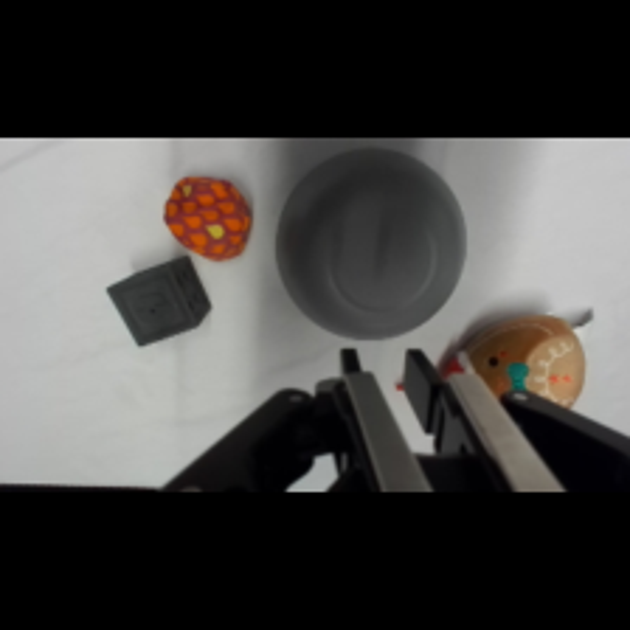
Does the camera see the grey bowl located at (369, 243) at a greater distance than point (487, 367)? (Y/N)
N
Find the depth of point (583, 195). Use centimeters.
Roughly 32.1 centimeters from the viewpoint.
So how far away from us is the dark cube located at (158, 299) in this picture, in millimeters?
Roughly 281 millimeters.
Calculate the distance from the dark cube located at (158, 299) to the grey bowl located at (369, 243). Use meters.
My estimate is 0.177 meters.
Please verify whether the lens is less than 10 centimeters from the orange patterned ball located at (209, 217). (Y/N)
N
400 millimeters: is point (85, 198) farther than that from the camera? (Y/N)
N
